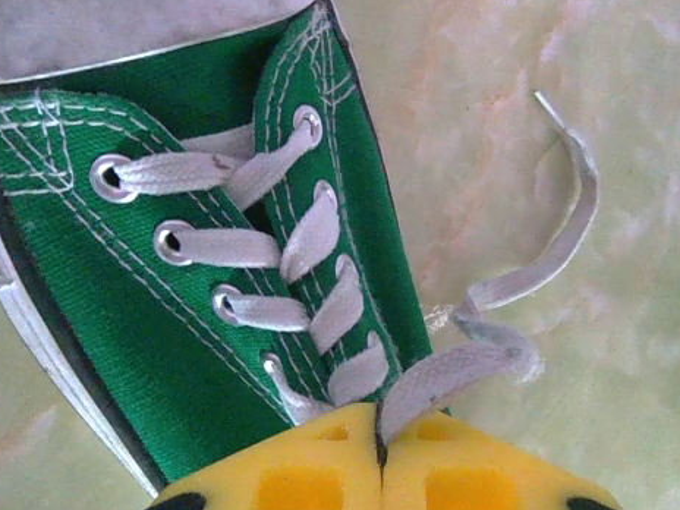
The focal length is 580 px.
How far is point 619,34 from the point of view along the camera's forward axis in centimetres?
22.1

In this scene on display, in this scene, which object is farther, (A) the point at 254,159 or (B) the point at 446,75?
(B) the point at 446,75

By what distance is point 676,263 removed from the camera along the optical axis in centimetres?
24.0

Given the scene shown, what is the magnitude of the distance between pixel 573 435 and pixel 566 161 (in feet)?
0.340

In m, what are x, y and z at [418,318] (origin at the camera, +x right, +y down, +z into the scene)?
(0.020, 0.016, 0.145)

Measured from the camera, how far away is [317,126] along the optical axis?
0.126m

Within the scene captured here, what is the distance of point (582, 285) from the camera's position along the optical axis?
0.216m

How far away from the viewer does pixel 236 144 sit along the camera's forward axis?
0.388 ft

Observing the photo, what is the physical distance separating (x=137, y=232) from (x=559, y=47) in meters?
0.169

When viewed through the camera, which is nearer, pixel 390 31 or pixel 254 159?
pixel 254 159

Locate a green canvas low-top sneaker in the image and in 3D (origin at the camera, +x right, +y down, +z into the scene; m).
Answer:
[97, 249], at (-0.048, -0.001, 0.117)

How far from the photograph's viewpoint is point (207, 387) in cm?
12.7

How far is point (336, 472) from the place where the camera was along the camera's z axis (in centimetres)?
7.2

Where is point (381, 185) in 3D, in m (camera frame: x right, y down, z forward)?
(0.010, -0.017, 0.141)

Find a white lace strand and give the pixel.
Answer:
(441,374)

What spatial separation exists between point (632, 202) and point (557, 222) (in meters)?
0.043

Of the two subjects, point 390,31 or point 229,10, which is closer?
point 229,10

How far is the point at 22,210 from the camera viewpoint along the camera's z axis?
11.2 centimetres

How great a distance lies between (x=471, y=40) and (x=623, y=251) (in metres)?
0.106
